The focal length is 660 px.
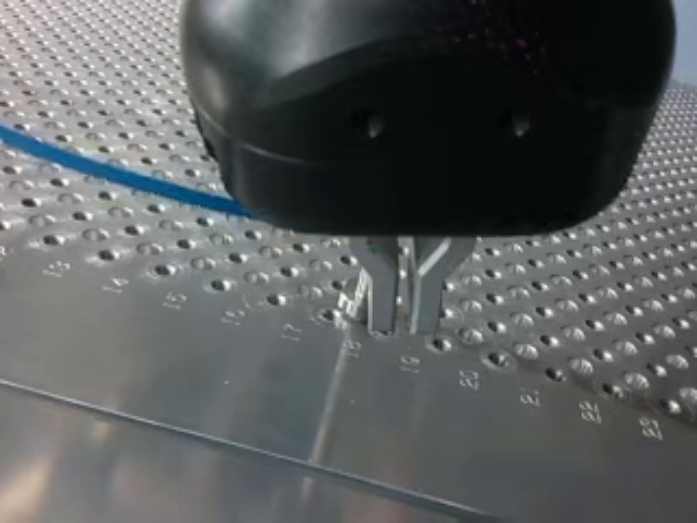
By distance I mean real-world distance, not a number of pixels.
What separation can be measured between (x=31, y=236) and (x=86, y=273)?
0.029 m

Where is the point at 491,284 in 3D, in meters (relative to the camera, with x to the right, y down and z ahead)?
(0.059, 0.010, 0.274)

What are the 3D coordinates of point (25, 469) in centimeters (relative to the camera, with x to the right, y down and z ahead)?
(-7.5, 4.9, 15.4)

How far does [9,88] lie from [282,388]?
24.6 centimetres

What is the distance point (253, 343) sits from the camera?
21.1 centimetres

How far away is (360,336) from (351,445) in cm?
5.0

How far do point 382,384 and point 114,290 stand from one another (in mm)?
93

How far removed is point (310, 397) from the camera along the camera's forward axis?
0.195 meters

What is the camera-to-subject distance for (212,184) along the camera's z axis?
0.980 feet

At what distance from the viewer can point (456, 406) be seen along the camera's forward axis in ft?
0.674

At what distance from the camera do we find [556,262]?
304 millimetres

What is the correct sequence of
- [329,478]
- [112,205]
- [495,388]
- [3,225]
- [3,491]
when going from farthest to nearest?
[112,205], [3,225], [495,388], [329,478], [3,491]

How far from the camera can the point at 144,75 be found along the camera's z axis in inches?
15.95

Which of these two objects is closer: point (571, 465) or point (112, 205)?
point (571, 465)

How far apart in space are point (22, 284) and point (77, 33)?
28.9 cm

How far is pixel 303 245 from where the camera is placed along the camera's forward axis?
27.0 centimetres

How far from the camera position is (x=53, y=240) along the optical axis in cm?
23.8

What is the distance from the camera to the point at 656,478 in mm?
196

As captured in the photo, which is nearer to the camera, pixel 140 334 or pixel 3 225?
pixel 140 334

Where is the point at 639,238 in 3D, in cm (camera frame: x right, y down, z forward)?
(15.2, -1.2, 34.7)

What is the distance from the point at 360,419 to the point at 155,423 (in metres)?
0.057

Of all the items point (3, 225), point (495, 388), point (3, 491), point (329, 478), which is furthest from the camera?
point (3, 225)

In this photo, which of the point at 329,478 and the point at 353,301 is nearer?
the point at 329,478
